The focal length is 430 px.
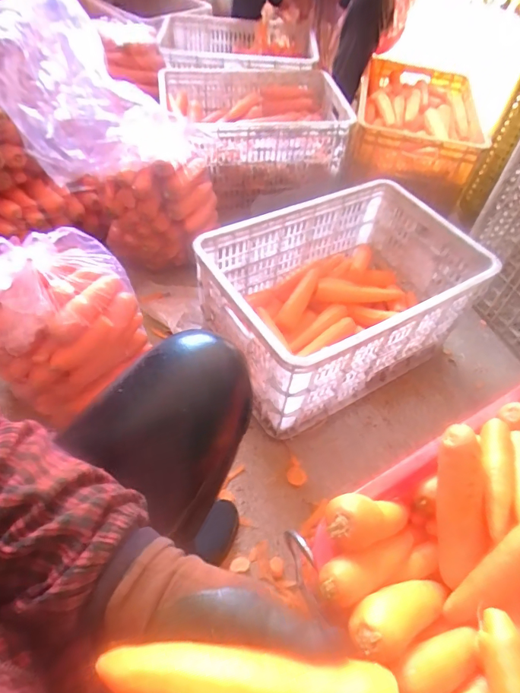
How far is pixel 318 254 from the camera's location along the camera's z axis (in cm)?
107.5

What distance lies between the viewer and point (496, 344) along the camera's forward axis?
1075mm

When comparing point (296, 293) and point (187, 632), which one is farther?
point (296, 293)

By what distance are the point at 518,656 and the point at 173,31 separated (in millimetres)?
1952

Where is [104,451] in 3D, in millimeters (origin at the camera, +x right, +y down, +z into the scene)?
(-166, 112, 458)

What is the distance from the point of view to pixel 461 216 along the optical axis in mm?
1443

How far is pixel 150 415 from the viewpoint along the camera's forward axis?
17.90 inches

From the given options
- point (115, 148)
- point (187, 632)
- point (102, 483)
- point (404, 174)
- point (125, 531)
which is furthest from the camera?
point (404, 174)

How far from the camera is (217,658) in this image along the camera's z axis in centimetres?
26.5

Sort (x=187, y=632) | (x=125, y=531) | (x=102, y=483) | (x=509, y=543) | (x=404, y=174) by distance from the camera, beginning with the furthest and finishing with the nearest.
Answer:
(x=404, y=174) → (x=509, y=543) → (x=102, y=483) → (x=125, y=531) → (x=187, y=632)

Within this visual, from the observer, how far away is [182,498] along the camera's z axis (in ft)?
1.57

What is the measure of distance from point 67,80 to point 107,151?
0.529 feet

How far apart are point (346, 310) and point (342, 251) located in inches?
8.32

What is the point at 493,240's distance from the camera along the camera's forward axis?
42.11 inches

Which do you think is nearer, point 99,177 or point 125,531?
point 125,531

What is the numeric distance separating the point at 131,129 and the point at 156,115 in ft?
0.22

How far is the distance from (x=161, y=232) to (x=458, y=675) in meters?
0.92

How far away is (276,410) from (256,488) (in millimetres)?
153

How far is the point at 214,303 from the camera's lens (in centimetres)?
85.3

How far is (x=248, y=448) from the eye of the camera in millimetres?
853

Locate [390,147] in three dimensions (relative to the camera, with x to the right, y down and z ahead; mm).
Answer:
(372, -567, 1223)

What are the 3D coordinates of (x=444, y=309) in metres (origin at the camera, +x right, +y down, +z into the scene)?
(0.363, -0.073, 0.845)

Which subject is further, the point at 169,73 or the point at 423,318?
the point at 169,73
